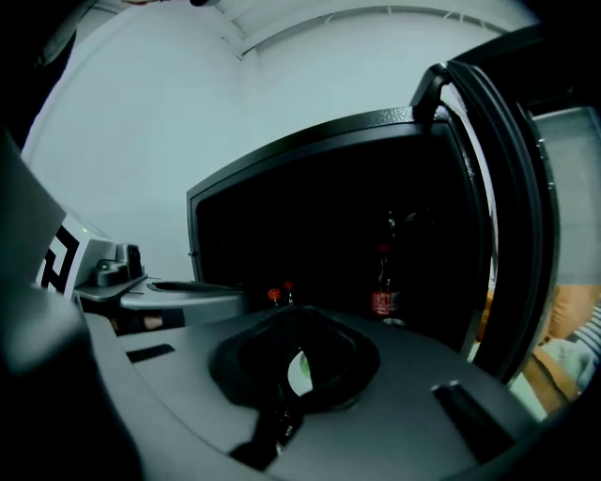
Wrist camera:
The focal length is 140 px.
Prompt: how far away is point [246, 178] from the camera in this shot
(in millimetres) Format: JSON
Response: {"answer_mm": 153}

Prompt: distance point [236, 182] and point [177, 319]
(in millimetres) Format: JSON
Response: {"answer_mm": 154}

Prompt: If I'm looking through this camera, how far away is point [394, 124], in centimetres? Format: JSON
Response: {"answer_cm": 9.1}

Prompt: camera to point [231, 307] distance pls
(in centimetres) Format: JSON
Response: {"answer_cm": 10.9}

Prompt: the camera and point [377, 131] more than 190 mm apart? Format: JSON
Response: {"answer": false}

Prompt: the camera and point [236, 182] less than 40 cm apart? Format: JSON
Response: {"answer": true}

